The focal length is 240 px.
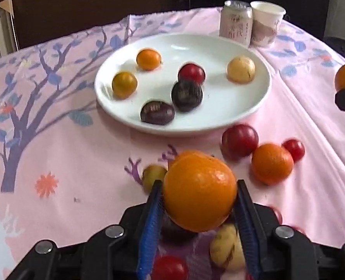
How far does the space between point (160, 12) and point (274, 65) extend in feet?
2.868

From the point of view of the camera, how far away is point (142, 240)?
0.073m

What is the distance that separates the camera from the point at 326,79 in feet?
1.150

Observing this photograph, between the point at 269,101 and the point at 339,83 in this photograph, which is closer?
the point at 339,83

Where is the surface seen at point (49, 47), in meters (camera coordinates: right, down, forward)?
(-0.298, -0.213, 0.480)

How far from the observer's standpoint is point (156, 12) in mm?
1057

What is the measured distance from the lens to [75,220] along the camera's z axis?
0.220m

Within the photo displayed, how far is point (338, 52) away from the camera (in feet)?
3.502

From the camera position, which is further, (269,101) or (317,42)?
(317,42)

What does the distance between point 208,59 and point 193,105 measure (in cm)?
13.8

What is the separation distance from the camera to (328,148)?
259 mm

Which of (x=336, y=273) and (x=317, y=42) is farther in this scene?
(x=317, y=42)

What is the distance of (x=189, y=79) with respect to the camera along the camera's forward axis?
1.032 feet

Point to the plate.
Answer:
(240,110)

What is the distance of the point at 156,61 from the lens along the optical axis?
36.7 cm

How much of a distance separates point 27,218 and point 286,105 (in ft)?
1.212

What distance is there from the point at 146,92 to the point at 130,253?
29.4 centimetres

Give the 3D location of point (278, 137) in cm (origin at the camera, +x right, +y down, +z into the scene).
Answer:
(13.3, -0.3, 28.1)
